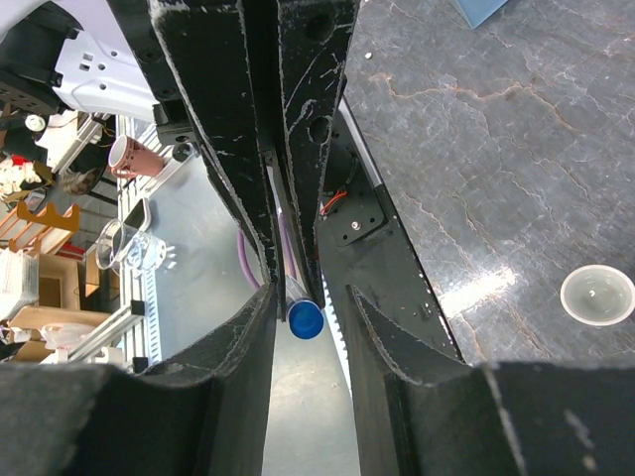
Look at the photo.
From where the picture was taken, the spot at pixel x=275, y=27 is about 10.1cm away.
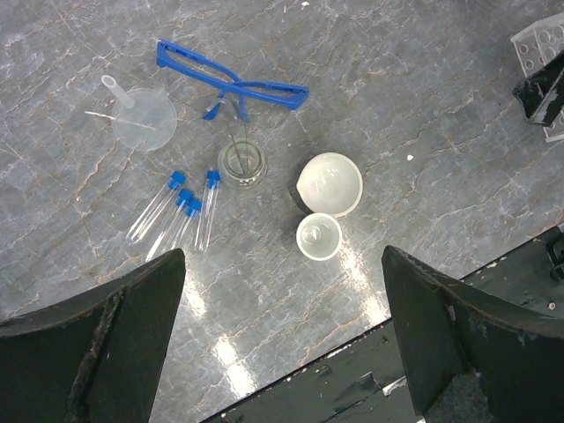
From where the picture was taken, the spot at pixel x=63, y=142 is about 33.7cm away.
